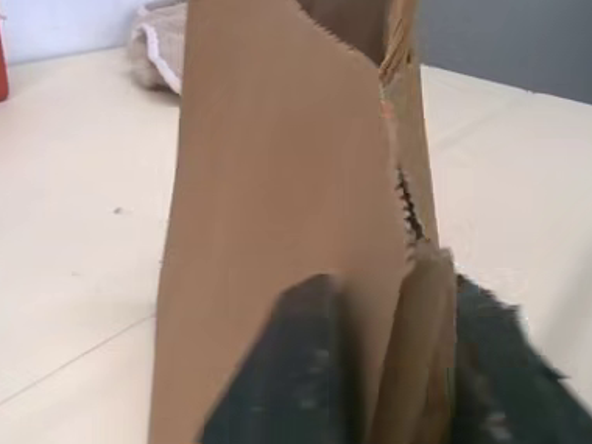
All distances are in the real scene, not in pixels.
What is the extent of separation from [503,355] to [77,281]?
0.891 ft

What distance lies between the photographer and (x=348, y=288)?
0.08 m

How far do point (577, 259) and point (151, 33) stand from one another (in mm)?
416

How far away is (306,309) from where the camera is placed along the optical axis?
7.2 centimetres

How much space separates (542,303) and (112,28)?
553mm

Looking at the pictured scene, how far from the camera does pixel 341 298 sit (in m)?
0.08

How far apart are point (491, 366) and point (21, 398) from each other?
22.4cm

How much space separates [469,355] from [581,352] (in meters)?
0.24

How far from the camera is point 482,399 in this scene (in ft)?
0.19

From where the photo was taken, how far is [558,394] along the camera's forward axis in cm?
6.0

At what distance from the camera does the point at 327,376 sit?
0.202ft

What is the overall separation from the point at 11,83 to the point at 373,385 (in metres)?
0.59

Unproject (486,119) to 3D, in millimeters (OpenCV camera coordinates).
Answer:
(181, -97, 572)

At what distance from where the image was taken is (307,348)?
0.07 m

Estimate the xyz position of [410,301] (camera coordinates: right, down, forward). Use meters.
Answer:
(0.012, 0.008, 0.065)

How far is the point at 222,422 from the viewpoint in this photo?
0.196 ft

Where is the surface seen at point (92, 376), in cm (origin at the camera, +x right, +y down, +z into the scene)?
(-8.2, 6.3, 25.3)

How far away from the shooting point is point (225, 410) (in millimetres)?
61
